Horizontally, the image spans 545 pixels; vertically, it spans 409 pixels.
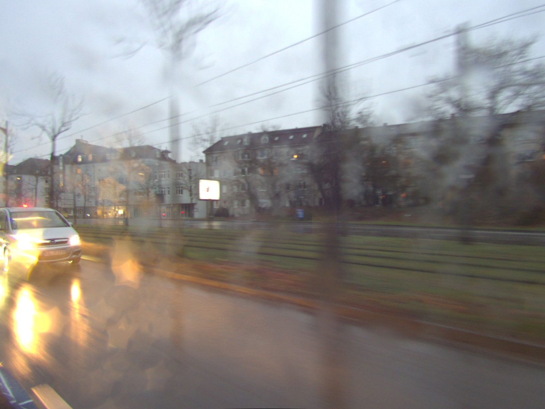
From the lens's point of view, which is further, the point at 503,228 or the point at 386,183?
the point at 386,183

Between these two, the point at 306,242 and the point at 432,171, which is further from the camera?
the point at 432,171

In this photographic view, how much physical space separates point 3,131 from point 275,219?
79.7 feet

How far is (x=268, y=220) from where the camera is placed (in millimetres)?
37743

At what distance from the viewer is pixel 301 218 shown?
34.1m

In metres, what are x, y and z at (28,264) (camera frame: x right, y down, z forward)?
(-6.46, 1.55, 8.89)

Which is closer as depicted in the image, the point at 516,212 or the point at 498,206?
the point at 516,212

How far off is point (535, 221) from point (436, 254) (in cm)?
1546

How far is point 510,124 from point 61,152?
245ft

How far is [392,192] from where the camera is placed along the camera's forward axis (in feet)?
114

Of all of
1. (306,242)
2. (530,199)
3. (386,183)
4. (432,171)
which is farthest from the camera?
(386,183)

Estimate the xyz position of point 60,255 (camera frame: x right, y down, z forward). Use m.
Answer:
(-5.99, 1.39, 9.50)

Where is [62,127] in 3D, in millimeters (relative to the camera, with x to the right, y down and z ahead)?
(-10009, -3536, 16028)

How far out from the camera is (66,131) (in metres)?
15.9

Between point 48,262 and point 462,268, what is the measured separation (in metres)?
10.4

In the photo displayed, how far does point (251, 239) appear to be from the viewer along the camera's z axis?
52.8 feet

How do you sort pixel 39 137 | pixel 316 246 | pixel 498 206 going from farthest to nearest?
pixel 498 206
pixel 39 137
pixel 316 246

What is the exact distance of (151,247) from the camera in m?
13.1

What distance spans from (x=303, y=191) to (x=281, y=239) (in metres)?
23.4

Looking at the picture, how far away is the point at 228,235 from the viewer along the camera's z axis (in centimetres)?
1884

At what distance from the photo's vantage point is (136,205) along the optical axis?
72.5m

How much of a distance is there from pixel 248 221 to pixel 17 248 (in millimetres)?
32010

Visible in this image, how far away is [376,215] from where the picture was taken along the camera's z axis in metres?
31.1
